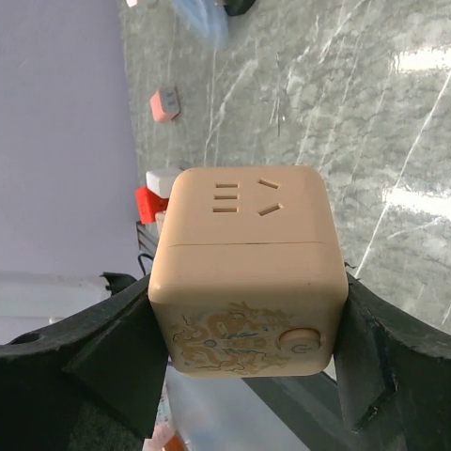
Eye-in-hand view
<question>open gripper how much for the tan cube socket in metres?</question>
<answer>0.053</answer>
